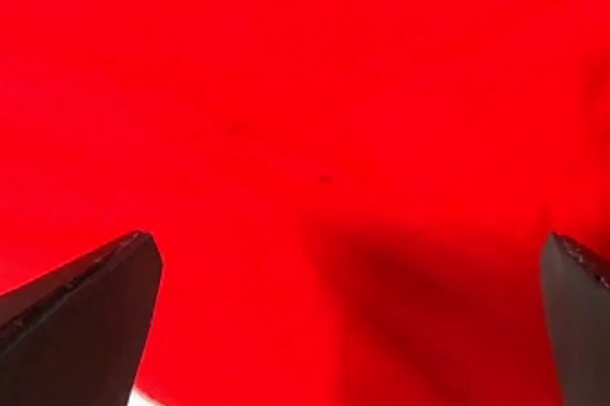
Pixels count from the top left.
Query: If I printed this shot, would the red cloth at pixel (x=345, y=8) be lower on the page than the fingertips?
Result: No.
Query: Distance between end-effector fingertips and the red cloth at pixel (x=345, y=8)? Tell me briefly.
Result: 8.7 centimeters away.
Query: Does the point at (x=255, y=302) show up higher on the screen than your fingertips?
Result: No.
